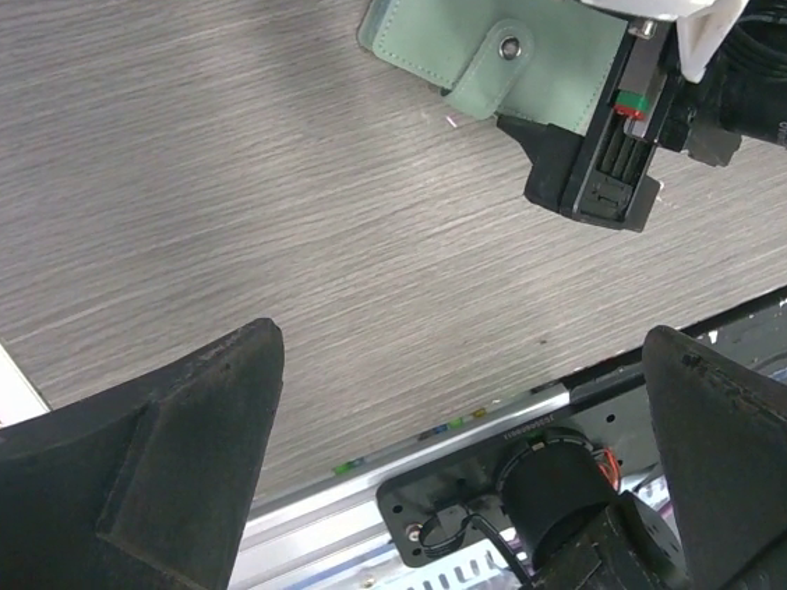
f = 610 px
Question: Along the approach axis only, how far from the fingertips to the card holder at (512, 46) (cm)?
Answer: 17 cm

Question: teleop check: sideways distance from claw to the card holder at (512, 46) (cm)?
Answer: 2 cm right

